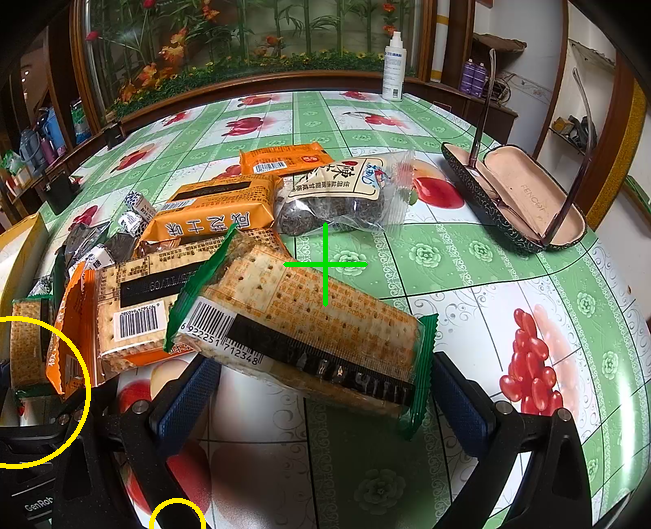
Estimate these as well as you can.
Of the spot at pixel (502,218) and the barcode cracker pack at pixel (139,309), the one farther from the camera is the spot at pixel (502,218).
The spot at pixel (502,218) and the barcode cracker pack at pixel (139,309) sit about 0.228 m from each other.
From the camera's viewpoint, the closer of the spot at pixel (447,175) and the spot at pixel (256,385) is the spot at pixel (256,385).
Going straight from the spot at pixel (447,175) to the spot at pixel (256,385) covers 0.261 m.
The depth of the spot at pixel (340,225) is 0.170 m.
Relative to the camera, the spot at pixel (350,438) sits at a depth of 0.094 m.
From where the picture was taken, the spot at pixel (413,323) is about 0.107 m away.
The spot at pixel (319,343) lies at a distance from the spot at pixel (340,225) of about 0.103 m.
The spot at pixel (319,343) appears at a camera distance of 0.088 m.
